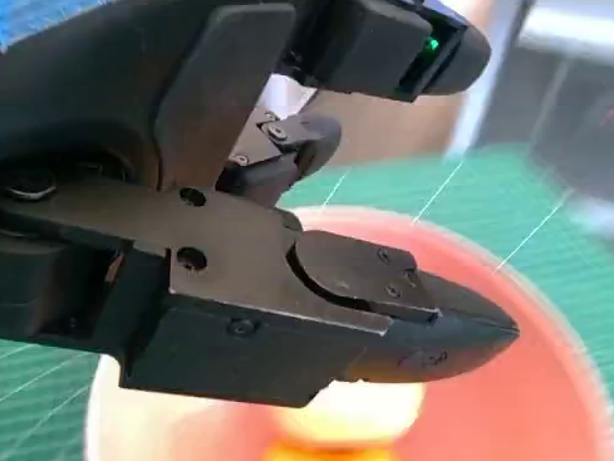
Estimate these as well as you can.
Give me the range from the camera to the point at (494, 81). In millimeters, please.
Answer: Around 1096 mm
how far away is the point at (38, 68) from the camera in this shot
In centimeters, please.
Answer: Around 5.0 cm
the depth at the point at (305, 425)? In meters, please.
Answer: Around 0.213 m
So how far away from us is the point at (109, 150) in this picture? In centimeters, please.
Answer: Around 6.5 cm
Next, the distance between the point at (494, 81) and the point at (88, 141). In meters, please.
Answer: Around 1.168 m
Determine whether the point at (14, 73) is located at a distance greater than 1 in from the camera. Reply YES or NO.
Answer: YES
